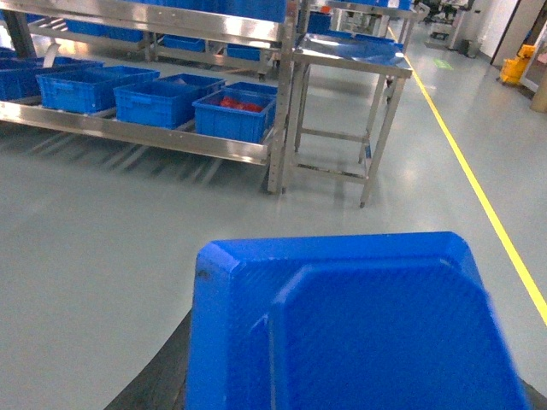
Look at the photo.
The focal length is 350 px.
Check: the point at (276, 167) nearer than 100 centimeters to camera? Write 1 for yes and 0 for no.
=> 0
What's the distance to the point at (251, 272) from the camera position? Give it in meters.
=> Approx. 0.076 meters.
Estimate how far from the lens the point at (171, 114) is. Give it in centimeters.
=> Approx. 175.7 centimeters.
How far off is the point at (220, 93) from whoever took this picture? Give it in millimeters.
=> Approx. 2011 millimeters.
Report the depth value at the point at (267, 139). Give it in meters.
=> Approx. 1.824 meters.
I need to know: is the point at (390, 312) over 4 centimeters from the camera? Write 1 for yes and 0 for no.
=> 1
